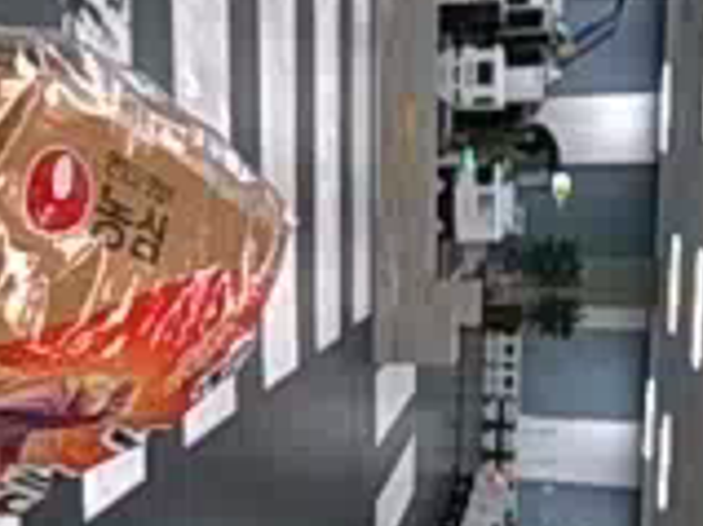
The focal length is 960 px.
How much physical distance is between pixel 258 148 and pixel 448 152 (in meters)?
5.373

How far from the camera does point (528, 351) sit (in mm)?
12510

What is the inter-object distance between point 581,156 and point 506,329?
90.44 inches

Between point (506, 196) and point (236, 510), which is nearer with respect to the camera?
point (236, 510)

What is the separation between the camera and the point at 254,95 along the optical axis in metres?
3.907

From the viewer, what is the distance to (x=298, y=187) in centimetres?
459.7

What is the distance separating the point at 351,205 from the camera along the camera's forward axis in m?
5.820

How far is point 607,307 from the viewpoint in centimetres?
1229.7

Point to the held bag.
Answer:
(81, 254)

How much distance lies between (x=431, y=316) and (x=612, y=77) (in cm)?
652.2

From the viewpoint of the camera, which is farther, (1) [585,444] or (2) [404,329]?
(1) [585,444]

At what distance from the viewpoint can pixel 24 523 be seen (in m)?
2.173

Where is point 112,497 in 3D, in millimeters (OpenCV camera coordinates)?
(-684, 671, 2646)

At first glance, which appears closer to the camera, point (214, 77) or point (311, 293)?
point (214, 77)

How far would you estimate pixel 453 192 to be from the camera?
899.4cm

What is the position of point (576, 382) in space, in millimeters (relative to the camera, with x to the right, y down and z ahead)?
(2759, 1514, 12371)

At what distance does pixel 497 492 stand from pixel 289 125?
8497mm

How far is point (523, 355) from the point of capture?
12.544 m
